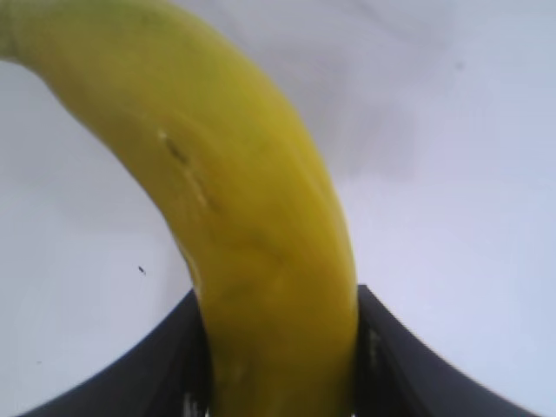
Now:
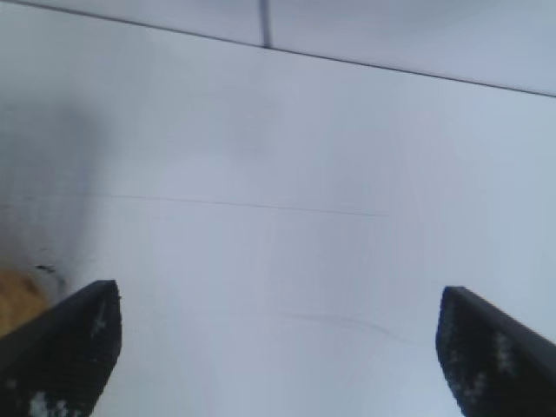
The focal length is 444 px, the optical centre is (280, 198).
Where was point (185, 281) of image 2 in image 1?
out of view
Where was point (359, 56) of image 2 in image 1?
out of view
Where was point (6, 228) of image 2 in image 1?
out of view
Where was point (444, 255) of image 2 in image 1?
out of view
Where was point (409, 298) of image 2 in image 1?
out of view
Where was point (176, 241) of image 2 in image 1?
out of view
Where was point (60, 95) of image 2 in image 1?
out of view
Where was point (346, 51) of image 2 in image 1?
out of view
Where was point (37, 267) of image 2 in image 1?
out of view
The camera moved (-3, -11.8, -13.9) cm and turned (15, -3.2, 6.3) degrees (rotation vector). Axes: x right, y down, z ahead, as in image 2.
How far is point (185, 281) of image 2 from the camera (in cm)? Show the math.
Same point in image 1: out of view, so can't triangulate
Estimated depth ~ 29.9 cm
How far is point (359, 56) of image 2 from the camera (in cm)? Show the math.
Same point in image 1: out of view, so can't triangulate
Estimated depth ~ 30.9 cm
